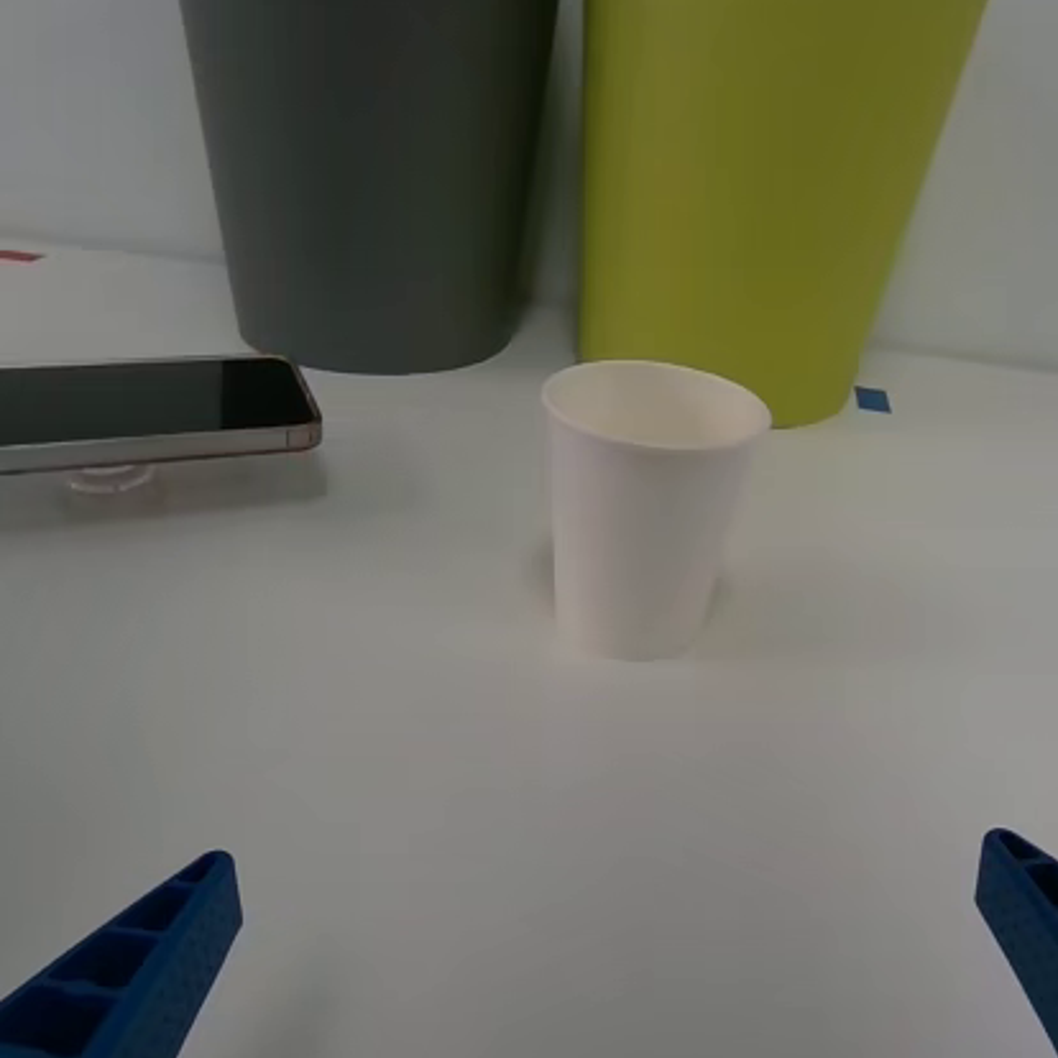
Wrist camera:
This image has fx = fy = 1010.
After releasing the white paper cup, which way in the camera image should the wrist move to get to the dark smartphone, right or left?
Left.
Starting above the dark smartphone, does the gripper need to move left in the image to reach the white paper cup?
No.
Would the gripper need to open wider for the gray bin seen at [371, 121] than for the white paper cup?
Yes.
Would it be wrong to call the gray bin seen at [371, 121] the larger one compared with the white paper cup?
No.
